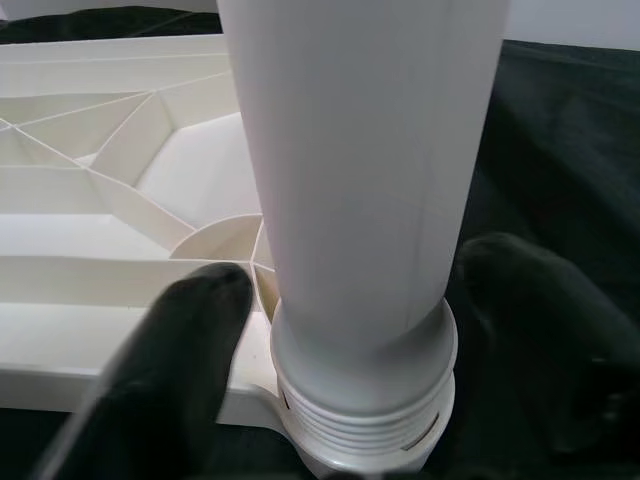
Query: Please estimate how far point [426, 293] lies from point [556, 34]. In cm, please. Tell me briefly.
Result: Measured in 3D, the distance from point [426, 293] to point [556, 34] is 37.5 centimetres.
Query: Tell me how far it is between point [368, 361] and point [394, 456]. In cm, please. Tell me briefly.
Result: Point [368, 361] and point [394, 456] sit about 3.3 centimetres from each other.
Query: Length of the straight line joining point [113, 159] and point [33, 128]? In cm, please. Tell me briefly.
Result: The distance of point [113, 159] from point [33, 128] is about 5.6 centimetres.
